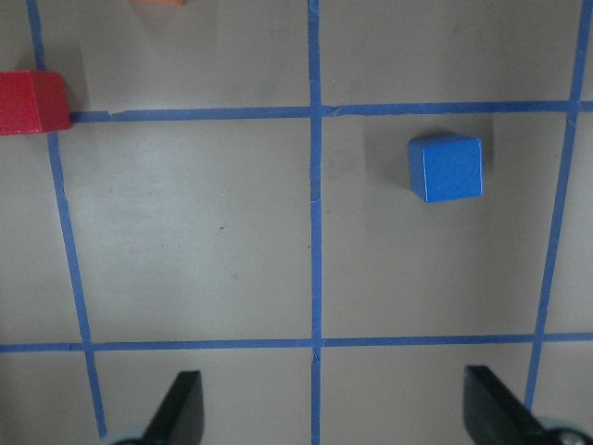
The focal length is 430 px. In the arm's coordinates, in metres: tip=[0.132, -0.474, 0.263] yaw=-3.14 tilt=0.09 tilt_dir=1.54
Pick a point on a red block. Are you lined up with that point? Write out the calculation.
Red block: at (33, 107)
Spot straight below the gripper: (311, 225)
Error right in the image ≈ -0.226 m
Error up in the image ≈ 0.115 m
Image right, in the arm's axes = (cos(yaw), sin(yaw)) = (cos(-3.14), sin(-3.14)) = (-1.000, -0.002)
Image up, in the arm's axes = (-sin(yaw), cos(yaw)) = (0.002, -1.000)
Move = error right × image right + error up × image up = -0.226 × (-1.000, -0.002) + 0.115 × (0.002, -1.000) = (0.226, -0.115) m
New position = tip + move = (0.132, -0.474) + (0.226, -0.115) = (0.358, -0.589) m
Distance to move = √(0.226² + (-0.115)²) = 0.254 m
Lined up (within 0.02 m)? 0.254 ≥ 0.02, so no
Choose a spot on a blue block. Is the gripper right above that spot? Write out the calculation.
Blue block: at (446, 162)
Spot straight below the gripper: (311, 225)
Error right in the image ≈ 0.112 m
Error up in the image ≈ 0.064 m
Image right, in the arm's axes = (cos(yaw), sin(yaw)) = (cos(-3.14), sin(-3.14)) = (-1.000, -0.002)
Image up, in the arm's axes = (-sin(yaw), cos(yaw)) = (0.002, -1.000)
Move = error right × image right + error up × image up = 0.112 × (-1.000, -0.002) + 0.064 × (0.002, -1.000) = (-0.112, -0.064) m
New position = tip + move = (0.132, -0.474) + (-0.112, -0.064) = (0.020, -0.538) m
Distance to move = √((-0.112)² + (-0.064)²) = 0.129 m
Lined up (within 0.02 m)? 0.129 ≥ 0.02, so no
